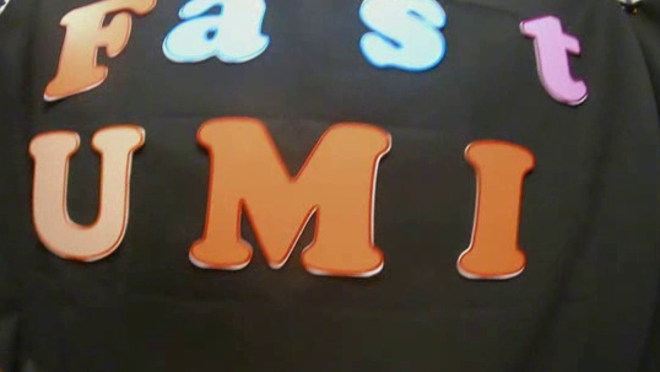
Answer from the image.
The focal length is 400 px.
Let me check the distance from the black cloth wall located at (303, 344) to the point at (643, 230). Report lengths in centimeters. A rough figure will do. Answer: About 86 centimeters.
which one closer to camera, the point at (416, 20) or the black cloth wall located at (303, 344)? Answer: The black cloth wall located at (303, 344) is closest.
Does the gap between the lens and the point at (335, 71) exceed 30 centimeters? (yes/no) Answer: yes
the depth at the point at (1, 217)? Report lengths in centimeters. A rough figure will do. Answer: I'd estimate 69 centimeters.
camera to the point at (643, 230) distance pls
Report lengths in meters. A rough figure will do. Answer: The point at (643, 230) sits about 0.76 meters away.
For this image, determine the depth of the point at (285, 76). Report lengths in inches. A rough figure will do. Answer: 30 inches, roughly.
